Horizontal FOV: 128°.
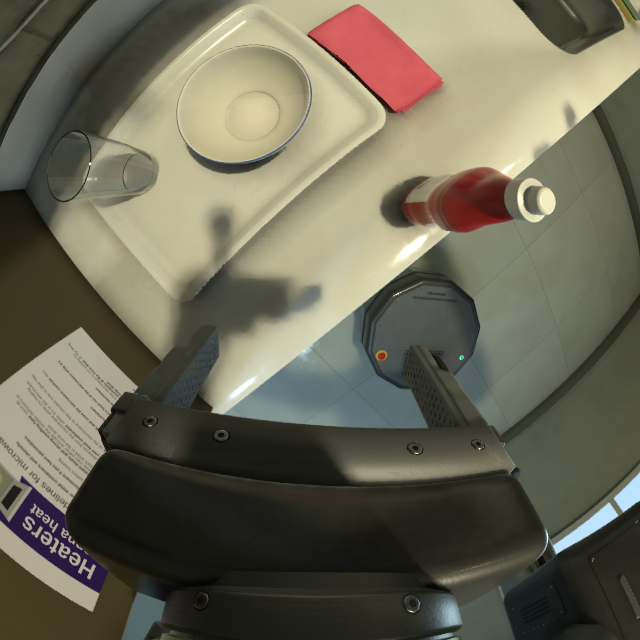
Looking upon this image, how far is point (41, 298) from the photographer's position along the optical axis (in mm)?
269

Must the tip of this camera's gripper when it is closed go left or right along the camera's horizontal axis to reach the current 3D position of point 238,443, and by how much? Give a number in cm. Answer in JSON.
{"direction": "left", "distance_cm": 1.6}

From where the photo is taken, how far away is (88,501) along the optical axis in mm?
36

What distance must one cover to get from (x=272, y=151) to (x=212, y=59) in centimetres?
14.5

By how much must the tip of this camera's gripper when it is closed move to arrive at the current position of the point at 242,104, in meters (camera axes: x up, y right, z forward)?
(0.287, -0.093, 0.115)

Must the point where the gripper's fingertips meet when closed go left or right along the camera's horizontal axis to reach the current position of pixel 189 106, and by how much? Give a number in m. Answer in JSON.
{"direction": "left", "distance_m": 0.147}

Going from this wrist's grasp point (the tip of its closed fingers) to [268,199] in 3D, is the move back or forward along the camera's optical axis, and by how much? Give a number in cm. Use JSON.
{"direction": "forward", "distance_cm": 17.0}

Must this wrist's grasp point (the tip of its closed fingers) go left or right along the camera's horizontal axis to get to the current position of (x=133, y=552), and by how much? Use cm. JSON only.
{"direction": "left", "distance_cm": 3.0}

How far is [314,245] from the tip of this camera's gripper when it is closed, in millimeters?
227

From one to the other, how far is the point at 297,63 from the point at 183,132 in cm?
14.3

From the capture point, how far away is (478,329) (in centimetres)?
110.5

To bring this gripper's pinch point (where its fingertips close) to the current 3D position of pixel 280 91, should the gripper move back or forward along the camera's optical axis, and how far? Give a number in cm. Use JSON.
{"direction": "forward", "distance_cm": 10.2}

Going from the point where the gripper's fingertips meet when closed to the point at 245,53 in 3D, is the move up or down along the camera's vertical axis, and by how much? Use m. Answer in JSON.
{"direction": "up", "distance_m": 0.317}

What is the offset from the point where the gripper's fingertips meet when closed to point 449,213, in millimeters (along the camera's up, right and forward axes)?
(108, 113, 51)

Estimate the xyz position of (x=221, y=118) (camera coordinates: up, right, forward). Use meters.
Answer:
(0.250, -0.122, 0.280)

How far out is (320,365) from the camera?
145.8 centimetres

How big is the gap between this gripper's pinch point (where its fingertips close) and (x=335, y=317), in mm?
235

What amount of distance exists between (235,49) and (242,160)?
143 mm

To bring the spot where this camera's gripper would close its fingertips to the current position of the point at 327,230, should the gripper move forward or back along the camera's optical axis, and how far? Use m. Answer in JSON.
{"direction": "forward", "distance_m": 0.189}

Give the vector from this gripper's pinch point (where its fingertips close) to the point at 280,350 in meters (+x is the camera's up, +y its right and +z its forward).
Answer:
(-0.027, -0.054, 0.252)
